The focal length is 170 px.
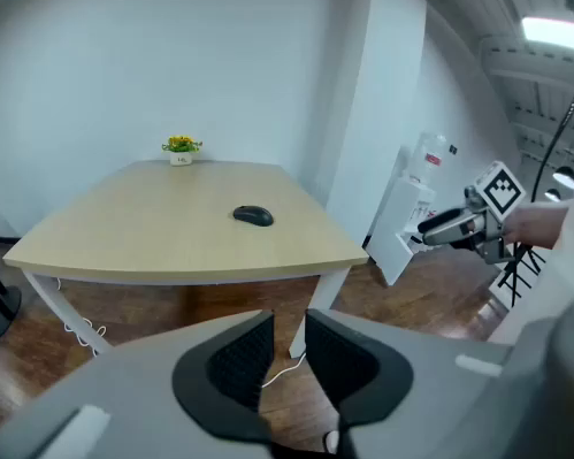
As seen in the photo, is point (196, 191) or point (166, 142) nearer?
point (196, 191)

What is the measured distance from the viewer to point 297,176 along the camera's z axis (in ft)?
4.419

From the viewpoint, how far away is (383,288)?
1.428 meters

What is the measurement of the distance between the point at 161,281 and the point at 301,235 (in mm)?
341

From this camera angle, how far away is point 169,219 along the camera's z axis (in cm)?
42.3

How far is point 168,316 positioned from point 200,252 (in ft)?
2.909

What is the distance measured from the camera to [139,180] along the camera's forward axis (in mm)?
639

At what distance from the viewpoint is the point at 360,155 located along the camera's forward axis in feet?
3.706

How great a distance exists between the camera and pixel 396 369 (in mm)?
46

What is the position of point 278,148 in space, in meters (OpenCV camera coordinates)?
(-0.060, -0.585, 1.192)

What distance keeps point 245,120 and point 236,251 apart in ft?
3.362

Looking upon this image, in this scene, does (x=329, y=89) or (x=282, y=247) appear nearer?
(x=282, y=247)

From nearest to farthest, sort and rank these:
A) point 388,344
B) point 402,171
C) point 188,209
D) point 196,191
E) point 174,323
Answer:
point 388,344
point 188,209
point 196,191
point 174,323
point 402,171

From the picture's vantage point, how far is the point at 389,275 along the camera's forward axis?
147.8 centimetres

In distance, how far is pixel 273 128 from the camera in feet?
3.612

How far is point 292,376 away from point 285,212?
845 millimetres

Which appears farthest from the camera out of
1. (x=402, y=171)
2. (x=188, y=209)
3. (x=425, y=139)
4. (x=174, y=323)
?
(x=402, y=171)

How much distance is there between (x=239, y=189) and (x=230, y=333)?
2.203ft

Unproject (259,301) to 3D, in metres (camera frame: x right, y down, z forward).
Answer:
(-0.186, 0.486, 1.106)

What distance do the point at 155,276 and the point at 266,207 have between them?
0.383 metres

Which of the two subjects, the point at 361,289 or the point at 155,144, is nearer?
the point at 155,144

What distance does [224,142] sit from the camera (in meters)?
1.055

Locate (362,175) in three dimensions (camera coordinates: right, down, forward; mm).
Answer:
(576, -414, 1224)
